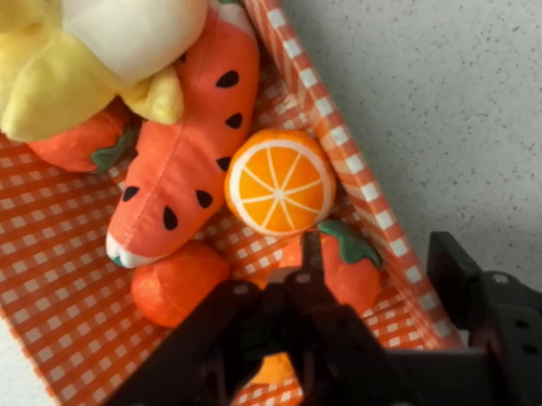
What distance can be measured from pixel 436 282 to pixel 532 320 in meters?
0.062

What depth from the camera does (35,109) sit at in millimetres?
174

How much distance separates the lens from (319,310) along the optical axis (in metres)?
0.101

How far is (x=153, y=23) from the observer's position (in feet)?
0.551

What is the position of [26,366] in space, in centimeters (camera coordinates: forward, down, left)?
(34.1, 13.0, 19.3)

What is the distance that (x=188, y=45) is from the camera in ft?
0.616

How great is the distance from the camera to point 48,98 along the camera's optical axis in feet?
0.568

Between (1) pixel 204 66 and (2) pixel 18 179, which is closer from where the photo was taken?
(1) pixel 204 66

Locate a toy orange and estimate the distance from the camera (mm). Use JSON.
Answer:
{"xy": [280, 182], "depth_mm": 196}

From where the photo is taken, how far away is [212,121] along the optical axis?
202 mm

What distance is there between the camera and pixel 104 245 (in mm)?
248

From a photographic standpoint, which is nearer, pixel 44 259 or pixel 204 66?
pixel 204 66

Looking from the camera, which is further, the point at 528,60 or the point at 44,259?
the point at 44,259

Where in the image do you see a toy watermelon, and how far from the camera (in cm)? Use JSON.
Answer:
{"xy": [190, 150], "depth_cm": 20.3}

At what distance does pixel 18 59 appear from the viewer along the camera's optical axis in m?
0.169

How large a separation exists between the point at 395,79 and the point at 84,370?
21.9 centimetres

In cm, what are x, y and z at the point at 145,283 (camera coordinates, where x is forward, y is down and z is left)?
(22.7, 4.4, 6.7)

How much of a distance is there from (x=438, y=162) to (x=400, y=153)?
0.067 ft

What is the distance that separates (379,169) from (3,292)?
0.648 ft
